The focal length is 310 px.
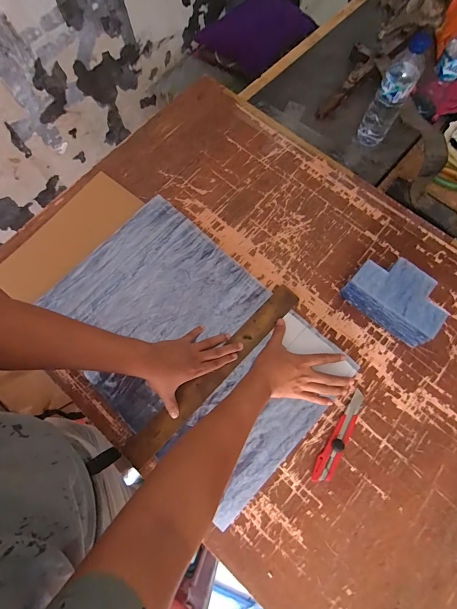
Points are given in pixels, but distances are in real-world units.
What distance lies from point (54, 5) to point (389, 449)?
1.277 m

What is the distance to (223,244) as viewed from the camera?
68.0 cm

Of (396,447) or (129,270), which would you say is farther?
(129,270)

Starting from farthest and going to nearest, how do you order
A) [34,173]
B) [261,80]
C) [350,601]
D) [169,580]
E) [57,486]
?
[34,173] → [261,80] → [350,601] → [57,486] → [169,580]

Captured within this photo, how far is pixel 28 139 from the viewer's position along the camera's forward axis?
0.950 meters

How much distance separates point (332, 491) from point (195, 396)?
0.289 metres

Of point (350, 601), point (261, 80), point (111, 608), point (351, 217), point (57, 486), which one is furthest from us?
point (261, 80)

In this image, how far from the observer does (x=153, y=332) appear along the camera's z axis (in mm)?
620

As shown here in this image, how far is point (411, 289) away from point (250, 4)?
1299mm

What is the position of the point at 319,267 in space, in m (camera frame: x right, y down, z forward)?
(0.196, -0.079, 0.662)

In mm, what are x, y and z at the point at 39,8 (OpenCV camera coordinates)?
(-470, -734, 763)

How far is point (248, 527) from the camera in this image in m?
0.523

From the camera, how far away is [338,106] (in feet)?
2.727

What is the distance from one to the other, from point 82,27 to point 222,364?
1.010 meters

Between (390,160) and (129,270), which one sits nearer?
(129,270)

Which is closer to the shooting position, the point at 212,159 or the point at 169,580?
the point at 169,580

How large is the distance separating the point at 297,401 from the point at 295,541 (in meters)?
0.225

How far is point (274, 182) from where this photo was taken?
0.724 metres

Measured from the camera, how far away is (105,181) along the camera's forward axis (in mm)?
732

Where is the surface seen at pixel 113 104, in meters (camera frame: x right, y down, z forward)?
(-0.404, -0.700, 1.079)

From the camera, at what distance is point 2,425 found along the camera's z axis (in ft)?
1.079

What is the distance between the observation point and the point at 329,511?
1.724ft

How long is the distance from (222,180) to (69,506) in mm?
668
